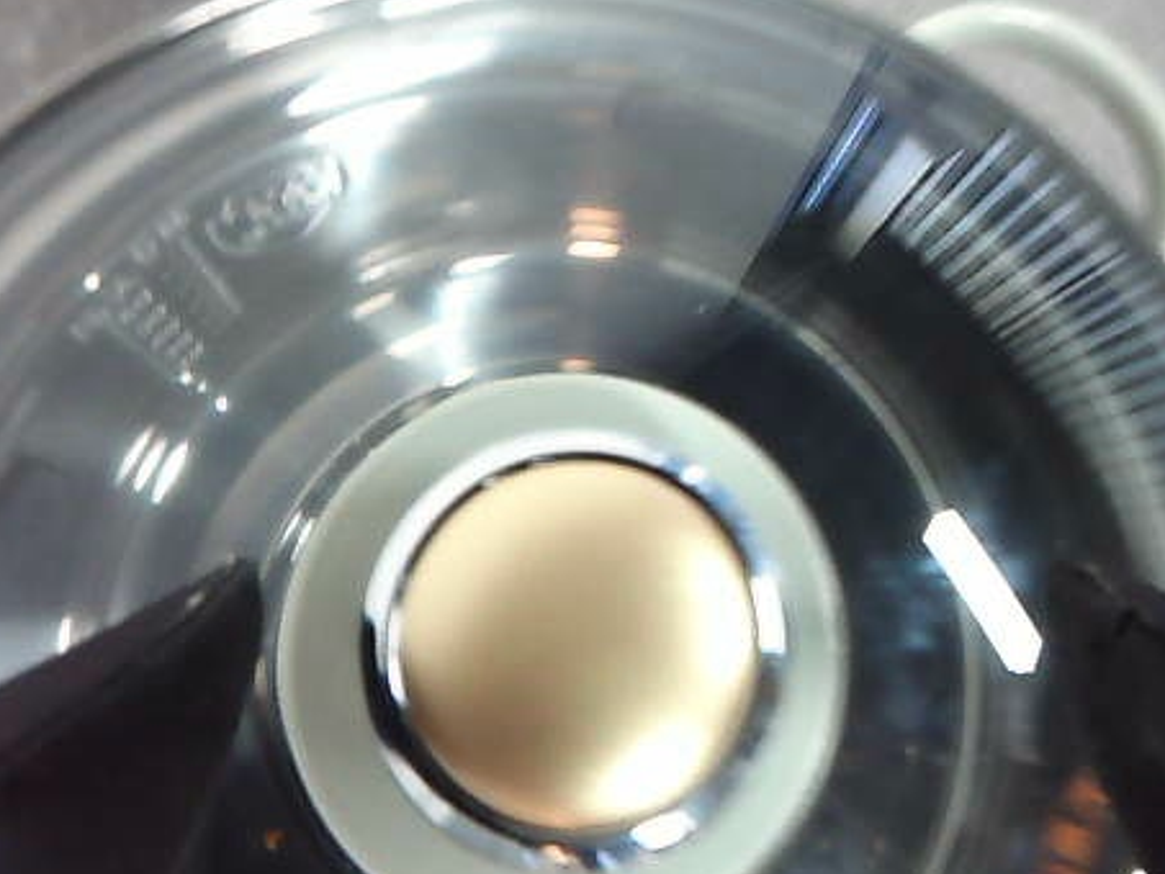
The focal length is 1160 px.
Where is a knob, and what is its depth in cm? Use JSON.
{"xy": [561, 651], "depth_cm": 12.9}
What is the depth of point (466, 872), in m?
0.132
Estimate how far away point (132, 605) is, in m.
0.222
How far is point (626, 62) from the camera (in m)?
0.217
